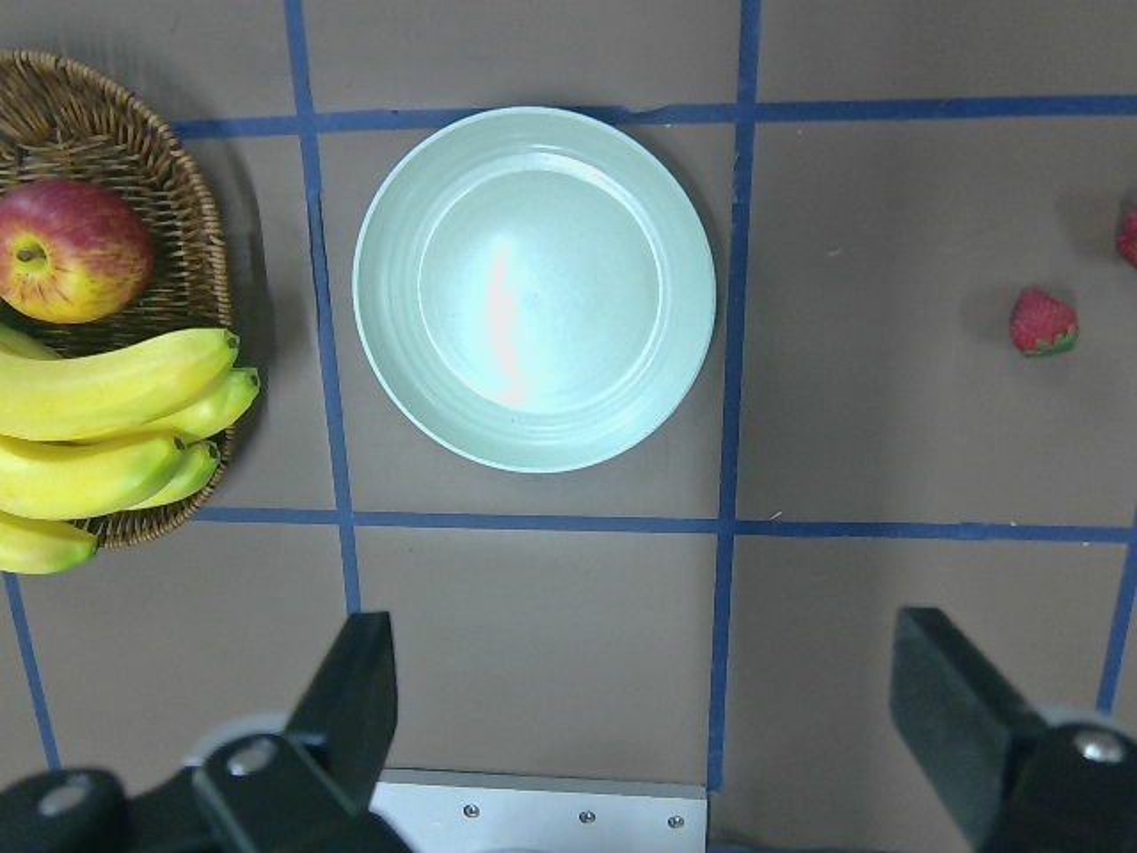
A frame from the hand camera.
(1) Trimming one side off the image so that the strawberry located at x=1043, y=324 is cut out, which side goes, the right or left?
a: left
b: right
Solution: b: right
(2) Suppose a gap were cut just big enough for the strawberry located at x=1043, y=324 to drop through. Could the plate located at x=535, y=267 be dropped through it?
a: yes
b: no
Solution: b: no
